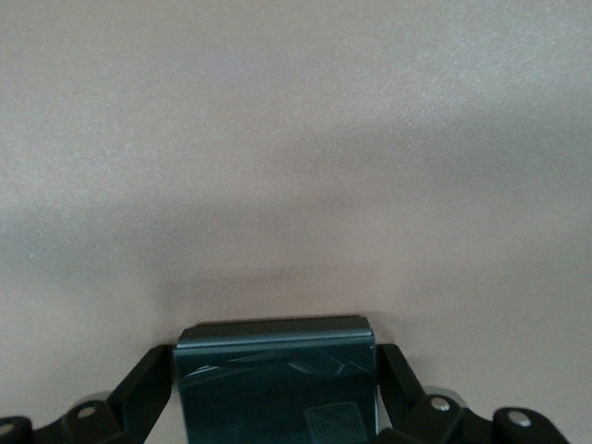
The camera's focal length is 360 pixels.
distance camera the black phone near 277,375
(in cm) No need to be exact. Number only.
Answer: 13
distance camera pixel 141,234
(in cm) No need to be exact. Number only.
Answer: 13
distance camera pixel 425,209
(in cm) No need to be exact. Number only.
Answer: 13
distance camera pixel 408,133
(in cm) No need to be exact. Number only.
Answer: 12
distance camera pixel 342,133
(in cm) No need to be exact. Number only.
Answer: 12
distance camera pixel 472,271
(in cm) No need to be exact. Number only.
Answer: 13
